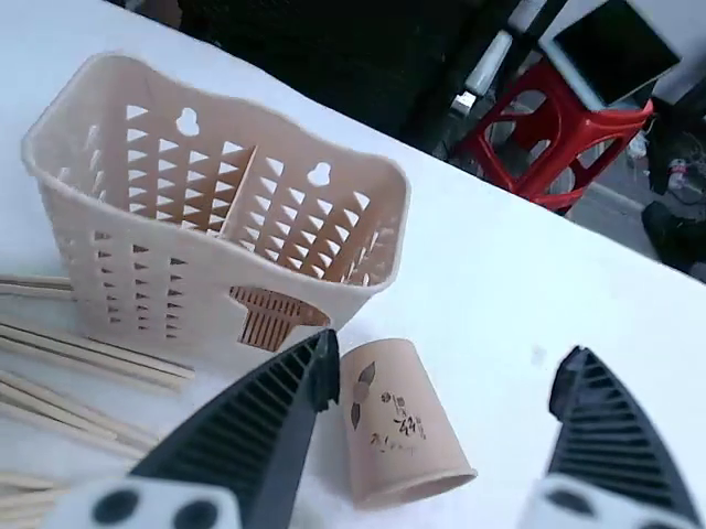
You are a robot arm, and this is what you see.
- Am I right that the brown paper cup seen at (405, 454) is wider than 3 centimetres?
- yes
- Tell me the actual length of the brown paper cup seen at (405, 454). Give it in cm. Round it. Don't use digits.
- ten centimetres
